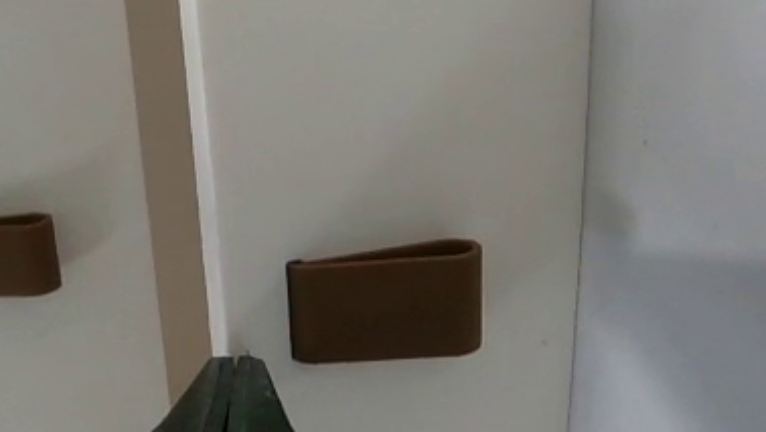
1. would the brown handle seen at (384,299) be more than 1 cm across
Return a boolean.
True
